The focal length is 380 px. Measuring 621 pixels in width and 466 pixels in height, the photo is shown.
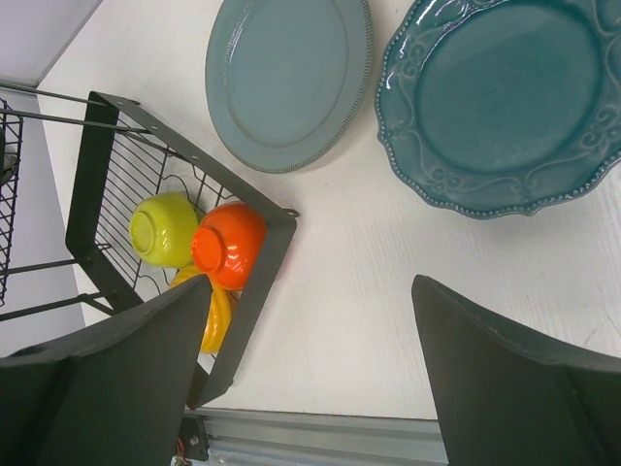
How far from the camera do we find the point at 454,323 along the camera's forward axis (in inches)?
4.11

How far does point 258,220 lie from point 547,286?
11.24 inches

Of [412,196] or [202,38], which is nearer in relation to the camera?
[412,196]

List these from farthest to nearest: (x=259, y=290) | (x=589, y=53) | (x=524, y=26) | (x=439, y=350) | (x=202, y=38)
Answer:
(x=202, y=38)
(x=259, y=290)
(x=524, y=26)
(x=589, y=53)
(x=439, y=350)

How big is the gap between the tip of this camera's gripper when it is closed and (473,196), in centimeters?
22.0

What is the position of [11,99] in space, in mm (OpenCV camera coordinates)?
(-677, -312, 844)

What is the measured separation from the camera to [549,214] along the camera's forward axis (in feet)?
0.978

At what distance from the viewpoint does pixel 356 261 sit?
40.5cm

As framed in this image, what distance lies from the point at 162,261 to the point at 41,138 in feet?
2.044

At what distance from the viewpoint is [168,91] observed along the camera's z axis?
56.4 centimetres

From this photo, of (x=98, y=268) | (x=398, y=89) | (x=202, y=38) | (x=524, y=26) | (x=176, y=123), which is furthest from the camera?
(x=98, y=268)

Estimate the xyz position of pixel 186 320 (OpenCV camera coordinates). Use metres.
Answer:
(-0.040, 0.027, 0.122)

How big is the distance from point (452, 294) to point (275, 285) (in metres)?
0.375

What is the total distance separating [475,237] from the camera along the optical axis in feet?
1.090

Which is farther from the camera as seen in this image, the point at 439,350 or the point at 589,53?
the point at 589,53

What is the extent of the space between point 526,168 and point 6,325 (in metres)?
0.930

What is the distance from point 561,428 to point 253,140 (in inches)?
16.16

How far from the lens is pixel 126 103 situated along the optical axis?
562 mm

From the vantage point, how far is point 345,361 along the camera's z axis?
1.406ft

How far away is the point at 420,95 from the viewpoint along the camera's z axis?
0.341 m

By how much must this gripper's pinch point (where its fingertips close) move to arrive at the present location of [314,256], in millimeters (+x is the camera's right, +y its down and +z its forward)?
(5, 4, 288)

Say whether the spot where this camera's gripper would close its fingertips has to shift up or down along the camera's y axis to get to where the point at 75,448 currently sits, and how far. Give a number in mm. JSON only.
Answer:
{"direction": "down", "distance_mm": 22}

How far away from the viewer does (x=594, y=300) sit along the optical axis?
0.943ft

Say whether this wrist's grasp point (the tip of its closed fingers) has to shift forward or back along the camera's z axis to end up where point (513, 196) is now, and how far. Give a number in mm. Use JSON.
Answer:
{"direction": "forward", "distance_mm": 146}

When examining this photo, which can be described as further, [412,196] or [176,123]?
[176,123]

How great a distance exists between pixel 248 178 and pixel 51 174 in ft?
2.168

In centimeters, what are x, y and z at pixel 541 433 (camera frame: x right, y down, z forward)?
(4.1, 3.4, 6.6)
